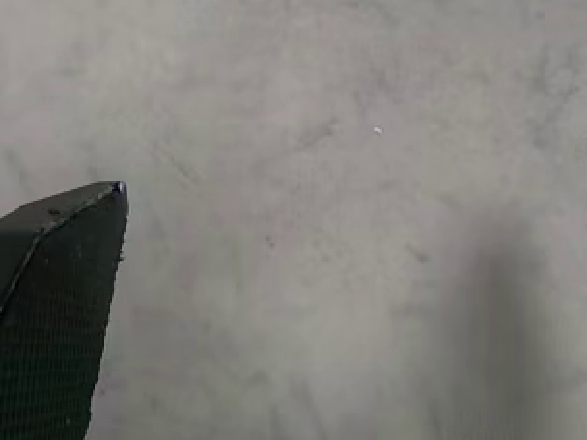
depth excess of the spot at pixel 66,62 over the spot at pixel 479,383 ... 21 millimetres
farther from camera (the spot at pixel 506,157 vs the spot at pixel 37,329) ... the spot at pixel 506,157
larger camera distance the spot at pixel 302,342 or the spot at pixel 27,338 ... the spot at pixel 302,342
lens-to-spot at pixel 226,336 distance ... 105 millimetres
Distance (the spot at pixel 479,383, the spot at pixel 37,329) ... 58 millimetres
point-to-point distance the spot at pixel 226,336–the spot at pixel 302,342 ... 10 millimetres
